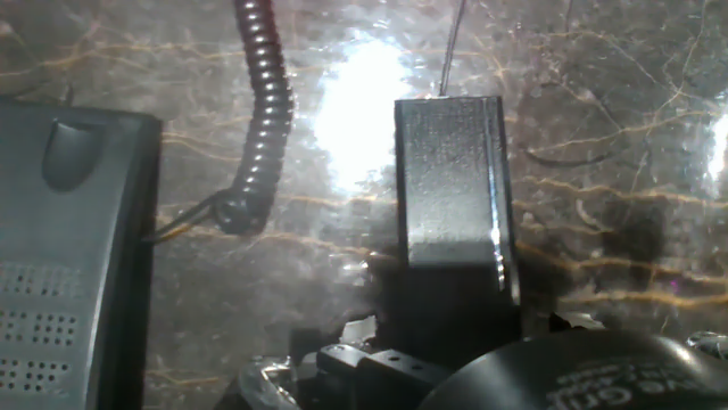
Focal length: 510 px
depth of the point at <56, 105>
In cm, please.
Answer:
Roughly 21.5 cm.
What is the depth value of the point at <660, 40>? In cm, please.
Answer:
Roughly 22.8 cm.
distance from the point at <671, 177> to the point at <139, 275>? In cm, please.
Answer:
Roughly 24.2 cm.
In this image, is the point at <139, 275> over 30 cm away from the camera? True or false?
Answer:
False.
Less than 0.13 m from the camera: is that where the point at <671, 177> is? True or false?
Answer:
False.
